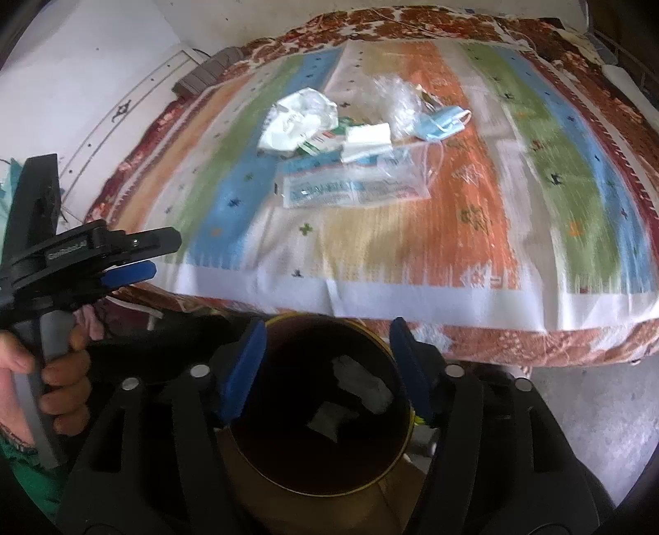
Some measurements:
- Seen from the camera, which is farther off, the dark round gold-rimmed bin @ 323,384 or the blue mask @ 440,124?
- the dark round gold-rimmed bin
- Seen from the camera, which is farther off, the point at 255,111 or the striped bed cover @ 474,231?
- the point at 255,111
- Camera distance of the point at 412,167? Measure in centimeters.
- 29.5 cm
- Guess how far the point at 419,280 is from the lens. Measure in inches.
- 9.2 in
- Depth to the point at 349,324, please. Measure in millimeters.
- 279 mm
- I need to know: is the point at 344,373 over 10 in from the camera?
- yes
